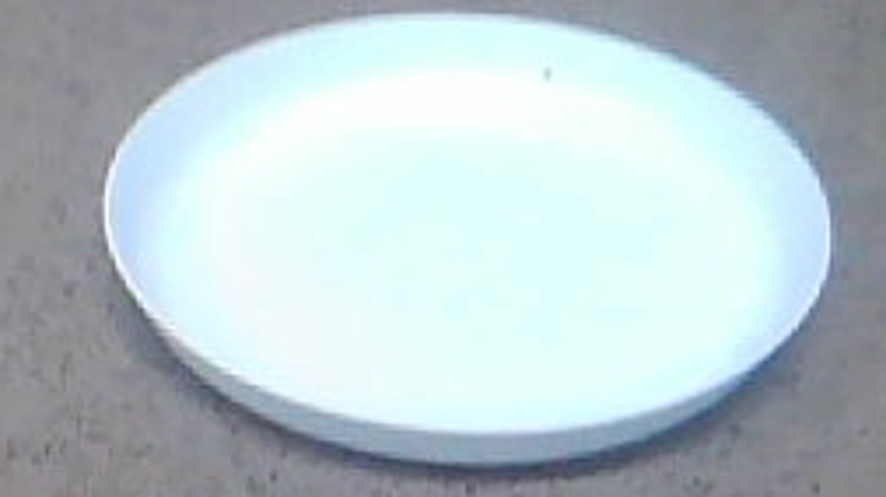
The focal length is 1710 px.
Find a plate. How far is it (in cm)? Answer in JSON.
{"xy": [450, 239], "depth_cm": 46.2}
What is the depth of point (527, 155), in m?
0.490
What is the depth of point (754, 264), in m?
0.438
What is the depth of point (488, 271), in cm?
45.2
